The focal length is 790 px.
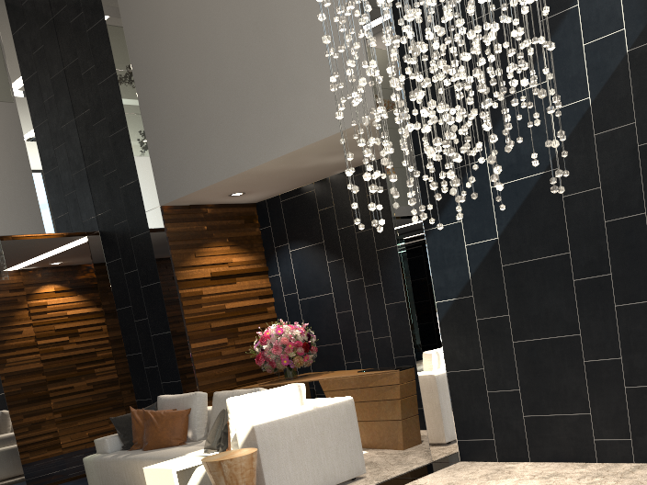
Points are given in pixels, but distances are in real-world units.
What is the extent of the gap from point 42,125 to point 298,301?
347cm

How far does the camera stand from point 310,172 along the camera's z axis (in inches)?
333

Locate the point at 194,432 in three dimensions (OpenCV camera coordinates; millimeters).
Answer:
(-1192, 1709, 7143)

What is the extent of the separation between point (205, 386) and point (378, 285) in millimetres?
2236

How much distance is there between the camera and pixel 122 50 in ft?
30.0

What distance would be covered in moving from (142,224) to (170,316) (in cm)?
106

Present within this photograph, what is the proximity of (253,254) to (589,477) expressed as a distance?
18.2 ft

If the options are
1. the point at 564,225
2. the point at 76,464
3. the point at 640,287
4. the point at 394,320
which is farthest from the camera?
the point at 76,464

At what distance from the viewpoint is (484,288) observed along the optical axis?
19.5ft

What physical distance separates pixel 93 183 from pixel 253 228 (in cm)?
193

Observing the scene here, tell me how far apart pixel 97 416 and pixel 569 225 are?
9.16m

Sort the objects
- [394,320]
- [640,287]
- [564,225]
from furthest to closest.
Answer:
1. [394,320]
2. [564,225]
3. [640,287]

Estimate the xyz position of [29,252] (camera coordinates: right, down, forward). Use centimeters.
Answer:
(-375, 16, 1063)

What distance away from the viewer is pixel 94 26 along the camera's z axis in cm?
951

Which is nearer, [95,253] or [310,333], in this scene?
[310,333]

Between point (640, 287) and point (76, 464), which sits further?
point (76, 464)

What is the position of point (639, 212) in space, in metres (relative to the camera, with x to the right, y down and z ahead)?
(1.98, -0.19, 5.08)

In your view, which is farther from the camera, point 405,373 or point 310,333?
point 310,333

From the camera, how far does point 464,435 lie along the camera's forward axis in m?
6.12

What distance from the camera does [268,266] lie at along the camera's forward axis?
972cm

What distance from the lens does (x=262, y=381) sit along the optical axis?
933cm

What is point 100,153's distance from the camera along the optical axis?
9.69m

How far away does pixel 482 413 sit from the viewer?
5985 mm
